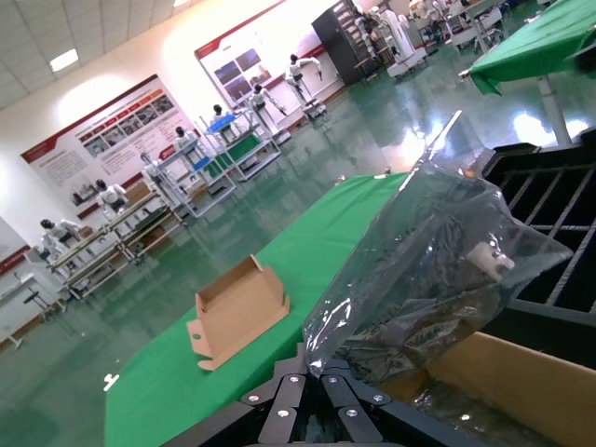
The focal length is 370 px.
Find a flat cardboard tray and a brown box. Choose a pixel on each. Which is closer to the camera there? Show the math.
Flat cardboard tray: at (237, 312), depth ~ 107.0 cm
Brown box: at (527, 382), depth ~ 34.5 cm
Compare the depths: 34.5 < 107.0
Closer to the camera: brown box
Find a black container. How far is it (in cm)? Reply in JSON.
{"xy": [548, 182], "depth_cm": 55.5}
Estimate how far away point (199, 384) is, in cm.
89.9
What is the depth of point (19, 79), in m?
6.522
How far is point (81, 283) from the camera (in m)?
6.979
